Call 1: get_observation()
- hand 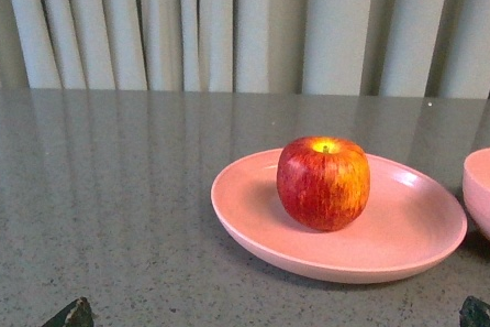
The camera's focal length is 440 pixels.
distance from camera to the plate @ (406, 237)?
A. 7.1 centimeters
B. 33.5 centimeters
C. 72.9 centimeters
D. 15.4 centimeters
B.
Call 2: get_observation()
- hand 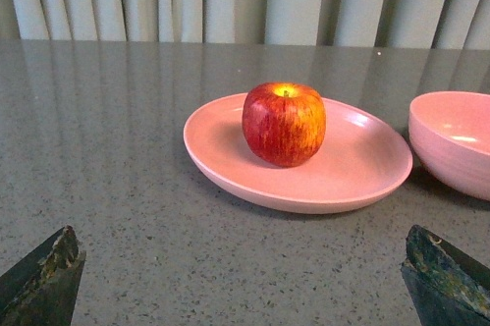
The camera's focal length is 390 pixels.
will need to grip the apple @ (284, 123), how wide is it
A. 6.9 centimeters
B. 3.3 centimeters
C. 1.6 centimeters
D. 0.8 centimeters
A.
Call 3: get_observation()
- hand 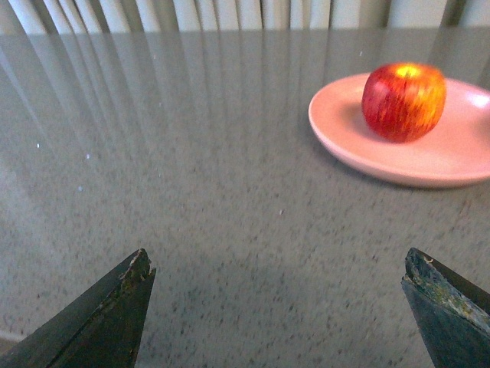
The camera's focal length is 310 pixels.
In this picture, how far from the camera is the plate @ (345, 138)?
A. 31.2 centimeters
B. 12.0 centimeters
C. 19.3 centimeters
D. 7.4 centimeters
A.
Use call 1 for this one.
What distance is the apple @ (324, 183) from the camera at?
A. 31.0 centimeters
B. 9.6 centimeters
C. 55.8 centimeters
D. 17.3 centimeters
A.
